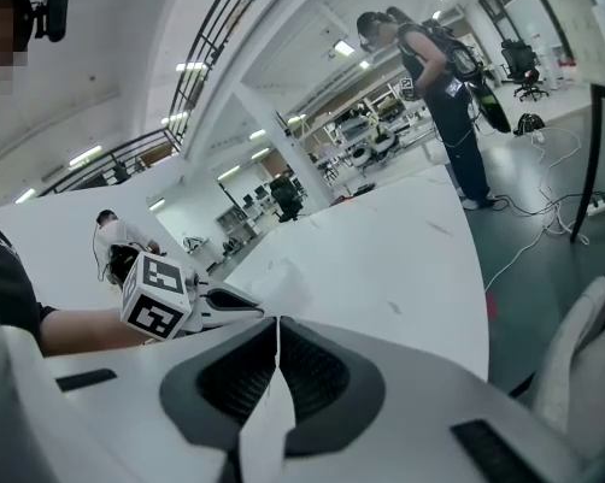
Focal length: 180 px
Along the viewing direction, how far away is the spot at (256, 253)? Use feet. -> approx. 2.3 ft
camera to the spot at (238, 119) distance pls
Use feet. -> approx. 11.4 ft
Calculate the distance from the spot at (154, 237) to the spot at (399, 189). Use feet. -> approx. 7.8 ft
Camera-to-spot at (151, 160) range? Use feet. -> approx. 10.5 ft
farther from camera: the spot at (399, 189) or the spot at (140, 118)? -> the spot at (140, 118)
